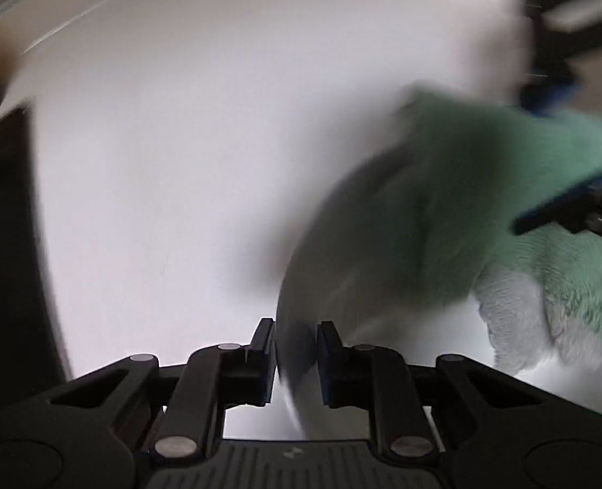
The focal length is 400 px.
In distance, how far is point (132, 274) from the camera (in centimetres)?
20.6

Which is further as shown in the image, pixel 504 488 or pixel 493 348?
pixel 493 348

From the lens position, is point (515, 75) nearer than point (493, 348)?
No

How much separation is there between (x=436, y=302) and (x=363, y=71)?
148 millimetres

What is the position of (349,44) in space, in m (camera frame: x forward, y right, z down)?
(0.238, 0.032, -0.132)

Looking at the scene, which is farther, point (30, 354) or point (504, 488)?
point (30, 354)

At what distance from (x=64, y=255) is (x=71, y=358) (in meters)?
0.06

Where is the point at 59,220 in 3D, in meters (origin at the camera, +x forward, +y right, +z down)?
(0.216, -0.151, -0.015)

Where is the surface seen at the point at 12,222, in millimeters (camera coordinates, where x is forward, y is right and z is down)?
(216, -194, -14)

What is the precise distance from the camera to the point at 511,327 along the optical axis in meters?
0.17

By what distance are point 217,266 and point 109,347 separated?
7.8 centimetres

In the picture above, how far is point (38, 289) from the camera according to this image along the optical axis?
0.20m

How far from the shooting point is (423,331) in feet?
0.58

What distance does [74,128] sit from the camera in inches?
9.17

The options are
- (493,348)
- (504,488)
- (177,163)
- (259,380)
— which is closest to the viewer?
(504,488)

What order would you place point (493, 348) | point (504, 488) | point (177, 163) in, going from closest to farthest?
point (504, 488) < point (493, 348) < point (177, 163)

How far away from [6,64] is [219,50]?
0.713 feet

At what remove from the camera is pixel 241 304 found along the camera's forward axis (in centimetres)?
20.1

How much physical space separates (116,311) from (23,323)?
0.07 metres

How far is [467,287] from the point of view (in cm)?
17.7

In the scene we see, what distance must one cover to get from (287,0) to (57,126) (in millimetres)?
189

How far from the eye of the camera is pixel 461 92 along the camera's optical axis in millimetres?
225

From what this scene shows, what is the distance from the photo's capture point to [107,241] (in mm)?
212
